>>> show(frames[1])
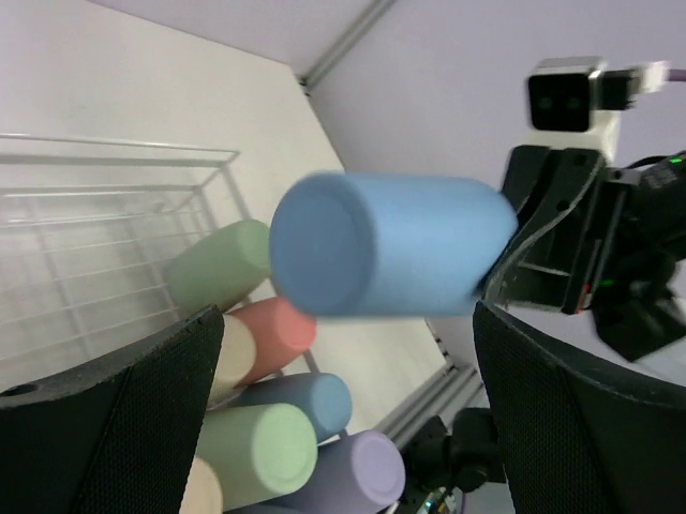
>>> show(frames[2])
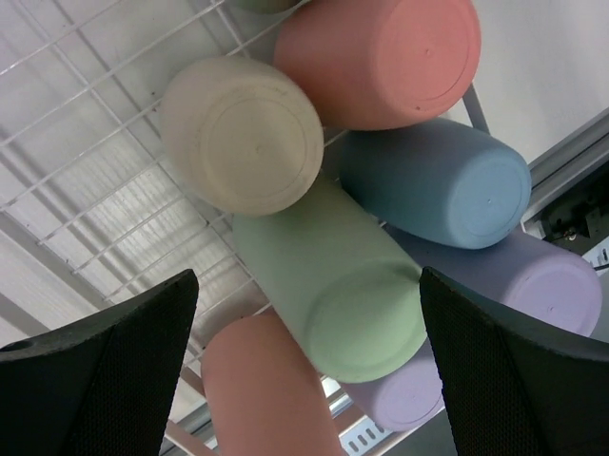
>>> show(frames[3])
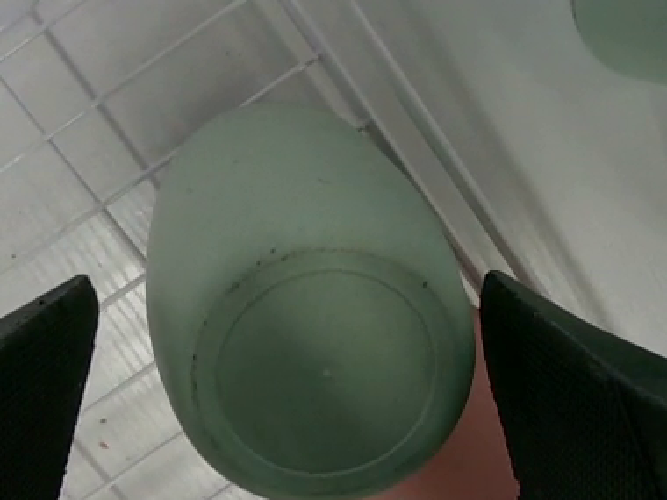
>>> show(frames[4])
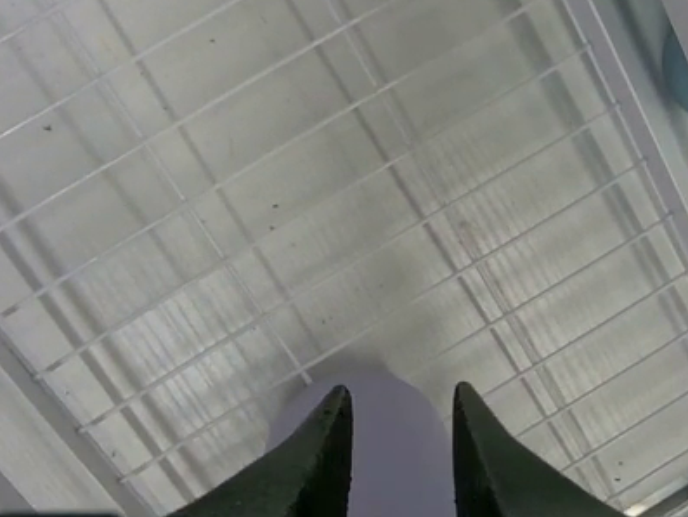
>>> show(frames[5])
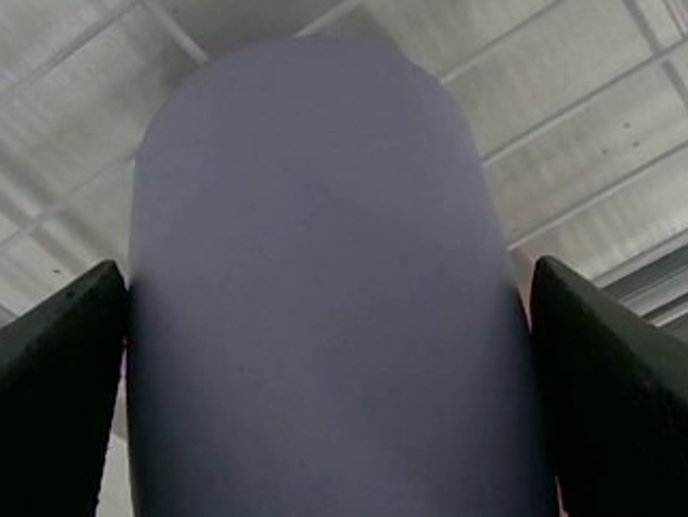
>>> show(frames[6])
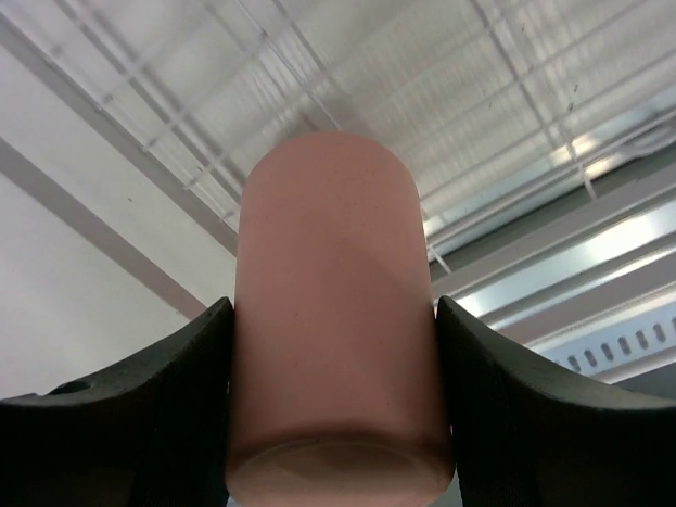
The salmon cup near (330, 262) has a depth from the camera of 135 mm.
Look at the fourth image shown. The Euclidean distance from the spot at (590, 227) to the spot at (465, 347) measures 80 mm.
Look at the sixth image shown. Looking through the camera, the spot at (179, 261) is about 279 mm away.
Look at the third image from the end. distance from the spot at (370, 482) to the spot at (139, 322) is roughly 151 mm
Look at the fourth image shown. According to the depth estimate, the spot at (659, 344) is 314 mm from the camera.
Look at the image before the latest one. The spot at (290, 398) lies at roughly 114 mm from the camera.
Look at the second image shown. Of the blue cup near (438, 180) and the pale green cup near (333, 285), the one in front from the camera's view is the pale green cup.
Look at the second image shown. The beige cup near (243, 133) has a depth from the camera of 134 mm.
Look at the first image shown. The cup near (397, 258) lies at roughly 167 mm from the camera.
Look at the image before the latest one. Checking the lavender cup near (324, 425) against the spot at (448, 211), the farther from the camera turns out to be the spot at (448, 211).
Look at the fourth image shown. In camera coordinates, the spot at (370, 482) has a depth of 187 mm.
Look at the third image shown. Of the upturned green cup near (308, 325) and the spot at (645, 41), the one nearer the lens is the upturned green cup near (308, 325).
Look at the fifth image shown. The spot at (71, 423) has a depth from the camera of 116 mm.
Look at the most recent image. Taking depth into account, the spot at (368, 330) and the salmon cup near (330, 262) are 26 mm apart.
